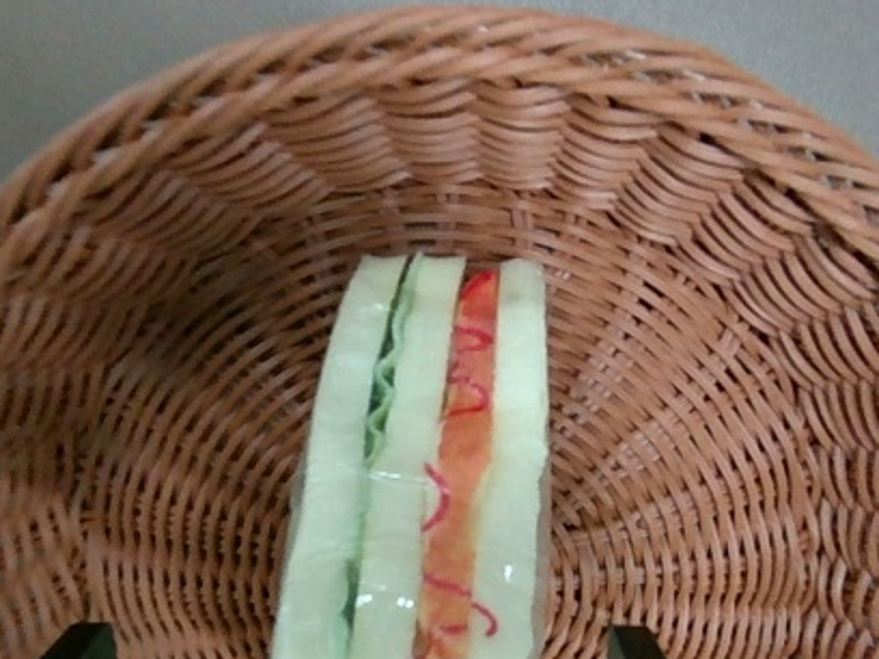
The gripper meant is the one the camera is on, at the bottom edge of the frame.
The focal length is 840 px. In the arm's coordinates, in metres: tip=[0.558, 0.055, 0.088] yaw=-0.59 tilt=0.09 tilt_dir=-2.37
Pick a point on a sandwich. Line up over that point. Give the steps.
Sandwich: at (414, 595)
Going straight down, the gripper lands at: (368, 638)
Offset right in the image ≈ 0.009 m
Offset up in the image ≈ 0.010 m
Image right, in the arm's axes = (cos(yaw), sin(yaw)) = (cos(-0.59), sin(-0.59)) = (0.831, -0.556)
Image up, in the arm's axes = (-sin(yaw), cos(yaw)) = (0.556, 0.831)
Move = offset right × image right + offset up × image up = 0.009 × (0.831, -0.556) + 0.010 × (0.556, 0.831) = (0.013, 0.003) m
Goal = tip + move = (0.558, 0.055) + (0.013, 0.003) = (0.571, 0.058) m
Length of the move = √(0.013² + 0.003²) = 0.013 m
Already lined up (within 0.02 m)? 0.013 < 0.02, so yes
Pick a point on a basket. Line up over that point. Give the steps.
Basket: at (123, 362)
Going straight down, the gripper lands at: (368, 638)
Offset right in the image ≈ -0.073 m
Offset up in the image ≈ 0.038 m
Image right, in the arm's axes = (cos(yaw), sin(yaw)) = (cos(-0.59), sin(-0.59)) = (0.831, -0.556)
Image up, in the arm's axes = (-sin(yaw), cos(yaw)) = (0.556, 0.831)
Move = offset right × image right + offset up × image up = -0.073 × (0.831, -0.556) + 0.038 × (0.556, 0.831) = (-0.040, 0.072) m
Goal = tip + move = (0.558, 0.055) + (-0.040, 0.072) = (0.518, 0.127) m
Length of the move = √((-0.040)² + 0.072²) = 0.082 m
Already lined up (within 0.02 m)? 0.082 ≥ 0.02, so no
